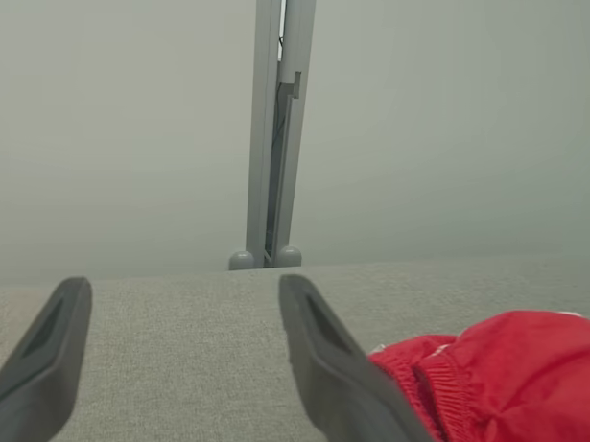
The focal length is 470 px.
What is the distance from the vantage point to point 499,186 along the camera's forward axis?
2.633ft

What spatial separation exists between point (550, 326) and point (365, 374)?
25.0 cm

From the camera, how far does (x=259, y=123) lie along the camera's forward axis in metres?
0.67

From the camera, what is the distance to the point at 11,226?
0.63 m

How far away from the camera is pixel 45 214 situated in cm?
63.3

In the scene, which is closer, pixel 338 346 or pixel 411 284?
pixel 338 346

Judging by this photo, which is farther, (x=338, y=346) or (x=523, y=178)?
(x=523, y=178)

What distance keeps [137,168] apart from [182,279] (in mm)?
280

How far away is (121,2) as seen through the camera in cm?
55.7

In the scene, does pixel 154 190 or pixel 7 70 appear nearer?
pixel 7 70

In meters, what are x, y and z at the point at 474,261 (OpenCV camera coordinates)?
(0.173, 0.041, 0.506)

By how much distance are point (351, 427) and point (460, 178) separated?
29.71 inches

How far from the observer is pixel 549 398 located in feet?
0.80

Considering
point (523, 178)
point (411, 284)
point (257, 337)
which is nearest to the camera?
point (257, 337)

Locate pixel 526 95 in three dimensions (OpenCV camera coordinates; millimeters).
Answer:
(318, -174, 748)

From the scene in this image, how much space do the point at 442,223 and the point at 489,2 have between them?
0.31 m

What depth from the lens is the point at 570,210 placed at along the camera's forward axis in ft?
2.79

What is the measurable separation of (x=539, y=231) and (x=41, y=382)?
90.0 centimetres

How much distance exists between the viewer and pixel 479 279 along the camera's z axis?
462mm

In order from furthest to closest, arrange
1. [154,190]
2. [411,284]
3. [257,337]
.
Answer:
[154,190], [411,284], [257,337]

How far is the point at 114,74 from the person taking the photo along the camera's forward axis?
0.59 meters

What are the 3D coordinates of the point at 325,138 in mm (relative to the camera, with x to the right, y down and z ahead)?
(41, -117, 710)

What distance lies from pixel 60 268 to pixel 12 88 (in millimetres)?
270
